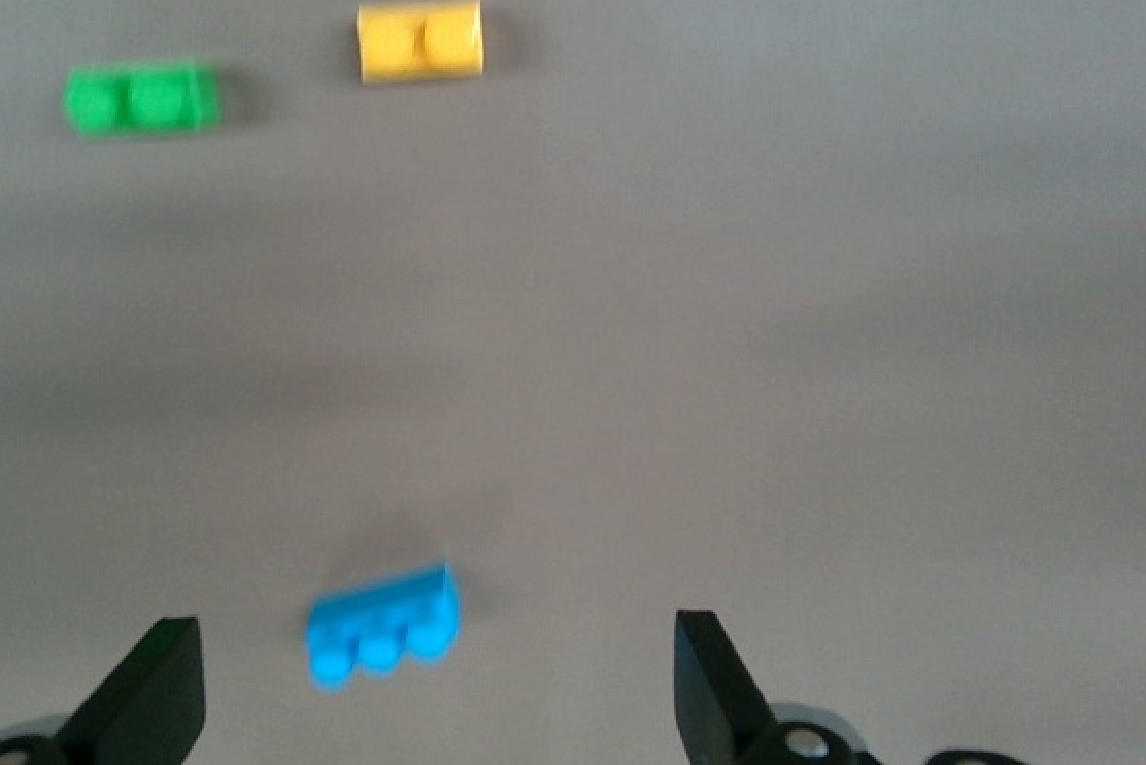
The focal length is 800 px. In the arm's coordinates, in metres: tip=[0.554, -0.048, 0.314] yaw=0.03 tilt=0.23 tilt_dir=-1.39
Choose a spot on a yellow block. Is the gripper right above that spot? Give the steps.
Yellow block: pixel (419, 40)
Spot straight below the gripper: (454, 262)
Offset right in the picture ≈ -0.012 m
Offset up in the picture ≈ 0.124 m
Picture right, in the arm's axes = (cos(yaw), sin(yaw)) = (cos(0.03), sin(0.03)) = (1.000, 0.030)
Picture up, in the arm's axes = (-sin(yaw), cos(yaw)) = (-0.030, 1.000)
Move = offset right × picture right + offset up × picture up = -0.012 × (1.000, 0.030) + 0.124 × (-0.030, 1.000) = (-0.016, 0.124) m
Target = tip + move = (0.554, -0.048) + (-0.016, 0.124) = (0.538, 0.076) m
Length of the move = √((-0.016)² + 0.124²) = 0.125 m
Lined up (within 0.02 m)? 0.125 ≥ 0.02, so no
